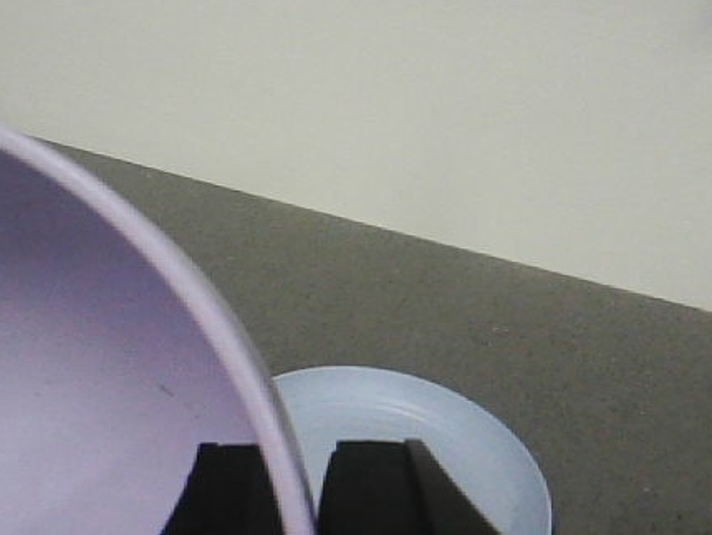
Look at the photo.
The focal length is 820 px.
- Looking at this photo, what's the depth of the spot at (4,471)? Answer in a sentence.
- Measured from the camera, the spot at (4,471) is 15.6 centimeters away.
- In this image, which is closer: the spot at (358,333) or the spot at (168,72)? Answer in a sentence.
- For the spot at (358,333) versus the spot at (168,72), closer to the camera is the spot at (358,333).
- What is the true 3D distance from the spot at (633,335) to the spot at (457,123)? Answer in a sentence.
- The Euclidean distance from the spot at (633,335) to the spot at (457,123) measures 26.6 centimeters.
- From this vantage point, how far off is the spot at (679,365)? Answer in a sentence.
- The distance between the camera and the spot at (679,365) comes out to 73.3 centimeters.
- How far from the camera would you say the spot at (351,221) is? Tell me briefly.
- The depth at the spot at (351,221) is 91.8 centimeters.
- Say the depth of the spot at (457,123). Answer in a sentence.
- From the look of it, the spot at (457,123) is 83.7 centimeters from the camera.
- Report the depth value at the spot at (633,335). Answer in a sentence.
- The distance between the camera and the spot at (633,335) comes out to 76.6 centimeters.
